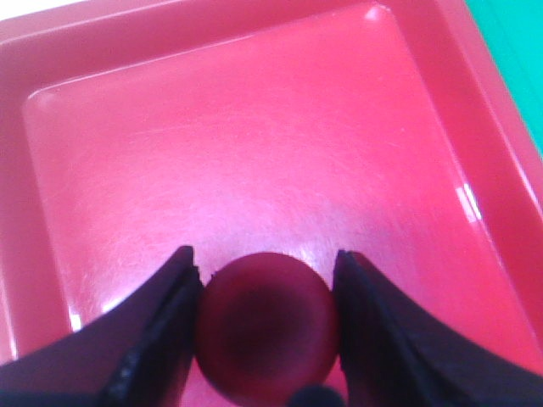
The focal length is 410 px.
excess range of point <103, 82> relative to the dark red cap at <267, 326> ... 0.109 meters
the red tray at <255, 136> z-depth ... 0.227 meters
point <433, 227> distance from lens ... 0.221 meters
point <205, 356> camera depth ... 0.118 meters
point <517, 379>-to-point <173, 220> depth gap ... 0.151 meters
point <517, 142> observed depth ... 0.207 meters
